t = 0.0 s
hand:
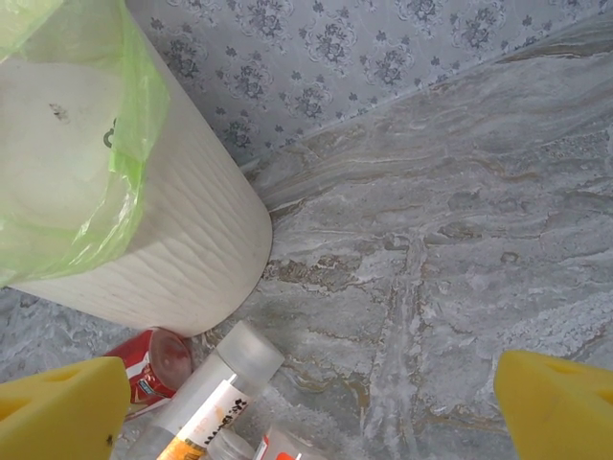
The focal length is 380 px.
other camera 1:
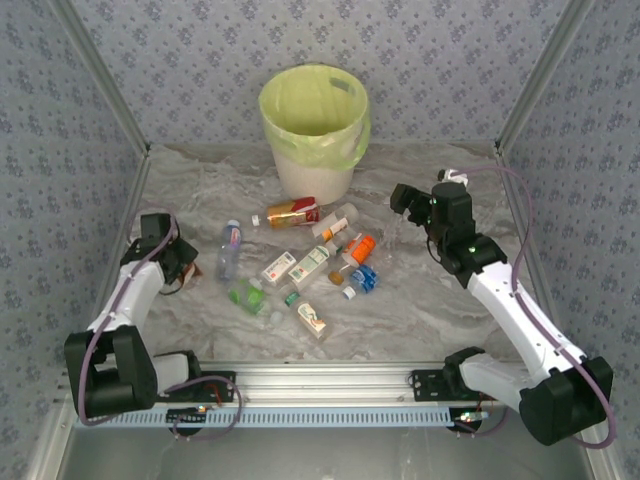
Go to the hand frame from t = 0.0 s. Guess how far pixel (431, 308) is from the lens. 13.3 inches
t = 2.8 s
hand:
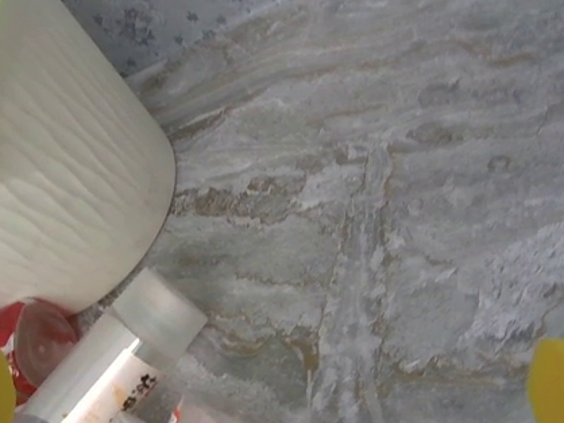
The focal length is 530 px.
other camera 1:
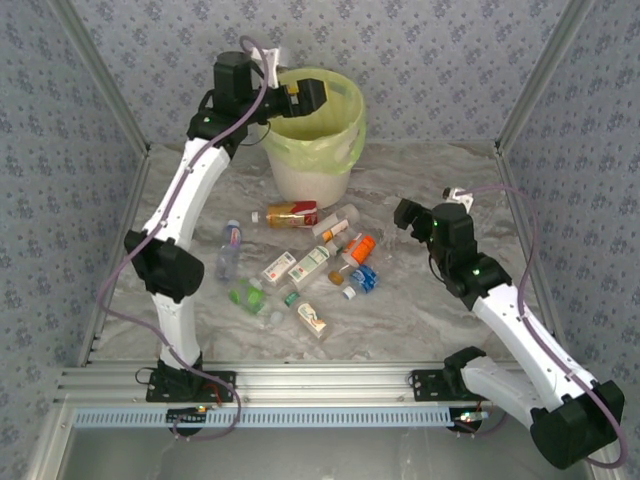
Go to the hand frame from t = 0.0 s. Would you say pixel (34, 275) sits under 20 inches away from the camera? yes
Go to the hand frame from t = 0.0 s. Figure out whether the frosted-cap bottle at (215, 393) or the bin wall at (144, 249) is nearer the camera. the bin wall
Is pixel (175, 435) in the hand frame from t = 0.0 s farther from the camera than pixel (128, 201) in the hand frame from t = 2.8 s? no
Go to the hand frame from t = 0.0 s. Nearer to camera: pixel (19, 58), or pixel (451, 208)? pixel (19, 58)
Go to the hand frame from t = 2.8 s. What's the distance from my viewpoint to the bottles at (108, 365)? 13.1 inches
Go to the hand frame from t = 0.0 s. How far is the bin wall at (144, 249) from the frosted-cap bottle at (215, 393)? 5.5 inches
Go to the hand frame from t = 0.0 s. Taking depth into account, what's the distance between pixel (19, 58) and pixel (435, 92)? 17.3 inches
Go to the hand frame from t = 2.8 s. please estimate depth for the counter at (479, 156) 14.2 inches
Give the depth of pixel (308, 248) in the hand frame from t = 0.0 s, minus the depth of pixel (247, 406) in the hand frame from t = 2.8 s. 3.5 inches
